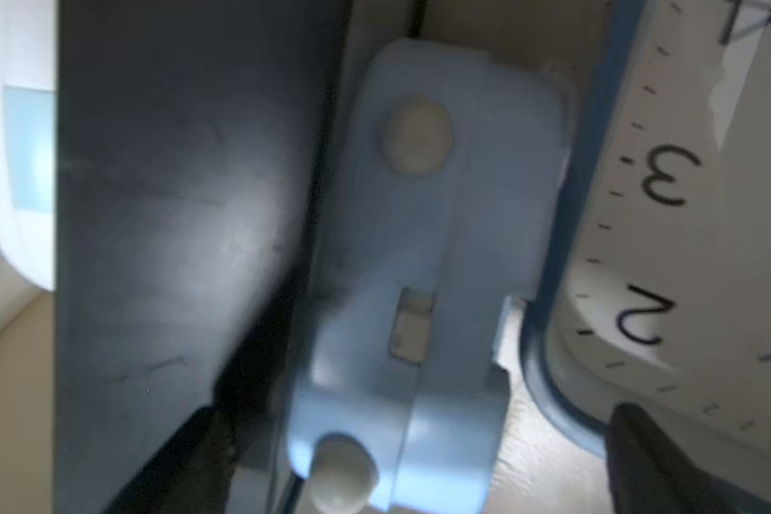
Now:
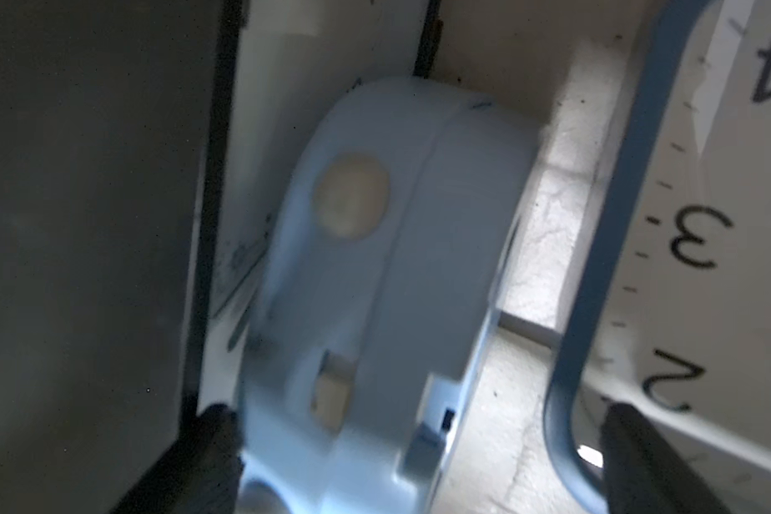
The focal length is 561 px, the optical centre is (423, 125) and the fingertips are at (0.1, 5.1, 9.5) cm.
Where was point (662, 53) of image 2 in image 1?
out of view
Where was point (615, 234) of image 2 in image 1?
[585, 173]
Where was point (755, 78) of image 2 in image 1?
[723, 21]
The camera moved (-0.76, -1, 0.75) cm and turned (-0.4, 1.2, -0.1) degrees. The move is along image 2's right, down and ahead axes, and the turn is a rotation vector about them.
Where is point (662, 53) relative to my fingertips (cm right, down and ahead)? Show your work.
Same point in image 1: out of view, so can't triangulate
Estimated depth ≈ 8.8 cm
Right of the camera = (x − centre x) × depth / focal length = (662 − 423) × 8.8 / 561 = 3.7 cm
Down from the camera = (y − centre y) × depth / focal length = (53 − 125) × 8.8 / 561 = -1.1 cm
From the fingertips = (right, down, depth) − fingertips = (3.7, -1.1, 8.8) − (0.1, 5.1, 9.5) = (3.6, -6.2, -0.7) cm
If I closed now, would that point be between the fingertips? no
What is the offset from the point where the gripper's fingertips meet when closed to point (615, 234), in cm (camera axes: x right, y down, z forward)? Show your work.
Same point in image 1: (585, 173)
Lens distortion: small
Without the rotation = (585, 173) rotated by (0.4, -1.2, 0.1) degrees = (572, 169)
Parallax in y = 169 − 234 = -65 px
Pixels from centre = 169 − 125 = 44 px
Depth = (focal length × move down − pixels from centre × move ahead) / parallax = (561 × (-1) − 44 × 0.75) / (-65) = (-561 − 33) / (-65) = -594 / (-65) = 9.1 cm
Right of the camera = (x − centre x) × depth / focal length = (615 − 423) × 9.1 / 561 = 3.1 cm
Down from the camera = (y − centre y) × depth / focal length = (234 − 125) × 9.1 / 561 = 1.8 cm
From the fingertips = (right, down, depth) − fingertips = (3.1, 1.8, 9.1) − (0.1, 5.1, 9.5) = (3.0, -3.3, -0.4) cm
If I closed now, would that point be between the fingertips? no
